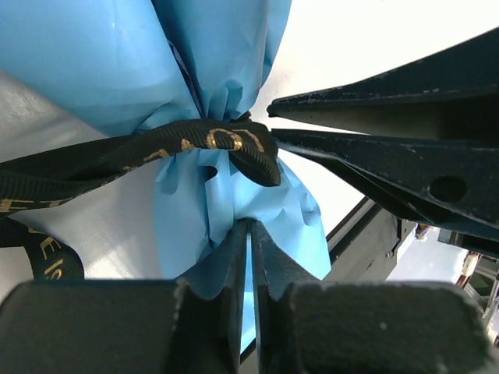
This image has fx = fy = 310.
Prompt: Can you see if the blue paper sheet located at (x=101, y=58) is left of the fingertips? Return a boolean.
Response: true

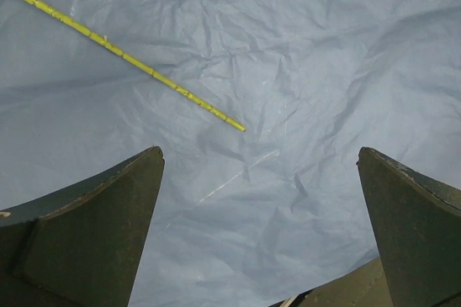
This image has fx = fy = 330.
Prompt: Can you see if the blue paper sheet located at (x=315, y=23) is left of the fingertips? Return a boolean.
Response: false

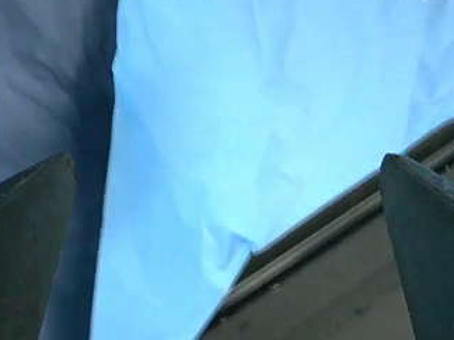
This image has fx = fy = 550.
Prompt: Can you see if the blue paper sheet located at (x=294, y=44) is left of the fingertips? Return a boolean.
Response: false

